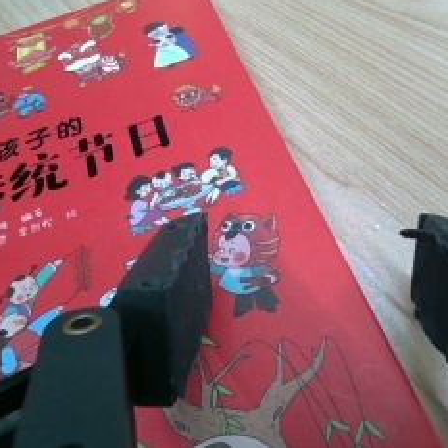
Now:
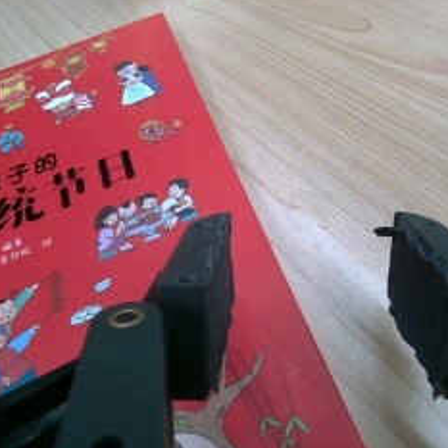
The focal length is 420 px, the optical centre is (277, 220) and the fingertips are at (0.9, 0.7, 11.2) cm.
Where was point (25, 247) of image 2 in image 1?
[47, 218]
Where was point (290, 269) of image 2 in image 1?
[350, 251]
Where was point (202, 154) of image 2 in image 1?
[246, 122]
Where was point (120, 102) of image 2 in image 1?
[151, 65]
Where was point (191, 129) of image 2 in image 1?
[232, 95]
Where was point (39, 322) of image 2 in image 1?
[63, 302]
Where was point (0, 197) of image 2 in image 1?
[19, 163]
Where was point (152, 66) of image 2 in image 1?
[186, 28]
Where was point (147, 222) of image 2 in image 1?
[185, 194]
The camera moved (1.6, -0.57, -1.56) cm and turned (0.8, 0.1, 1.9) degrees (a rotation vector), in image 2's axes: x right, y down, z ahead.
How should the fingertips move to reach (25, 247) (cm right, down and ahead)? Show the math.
In image 1: (47, 218)
Lens distortion: small
With the camera's turn undone = (47, 218) rotated by (-0.8, -0.1, -1.9) degrees = (46, 232)
Shift in x = 46 − 25 = 21 px
Pixels from centre = 46 − 277 = -231 px
Depth = (focal length × move right − pixels from centre × move ahead) ÷ shift = (420 × 1.6 − (-231) × (-1.56)) ÷ 21 = (672 − 360.36) ÷ 21 = 311.64 ÷ 21 = 14.8 cm
Right of the camera = (x − centre x) × depth ÷ focal length = (25 − 277) × 14.8 ÷ 420 = -8.9 cm
Down from the camera = (y − centre y) × depth ÷ focal length = (247 − 220) × 14.8 ÷ 420 = 1.0 cm
From the fingertips = (right, down, depth) − fingertips = (-8.9, 1.0, 14.8) − (0.9, 0.7, 11.2) = (-9.8, 0.3, 3.6) cm
Would the fingertips close on that exact spot? no
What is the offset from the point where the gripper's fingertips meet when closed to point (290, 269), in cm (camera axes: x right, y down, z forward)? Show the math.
In image 1: (350, 251)
Lens distortion: small
With the camera's turn undone = (350, 251) rotated by (-0.8, -0.1, -1.9) degrees = (350, 254)
Shift in x = 350 − 290 = 60 px
Pixels from centre = 350 − 277 = 73 px
Depth = (focal length × move right − pixels from centre × move ahead) ÷ shift = (420 × 1.6 − 73 × (-1.56)) ÷ 60 = (672 − (-113.88)) ÷ 60 = 785.88 ÷ 60 = 13.1 cm
Right of the camera = (x − centre x) × depth ÷ focal length = (290 − 277) × 13.1 ÷ 420 = 0.4 cm
Down from the camera = (y − centre y) × depth ÷ focal length = (269 − 220) × 13.1 ÷ 420 = 1.5 cm
From the fingertips = (right, down, depth) − fingertips = (0.4, 1.5, 13.1) − (0.9, 0.7, 11.2) = (-0.5, 0.8, 1.9) cm
Would the fingertips close on that exact spot? no
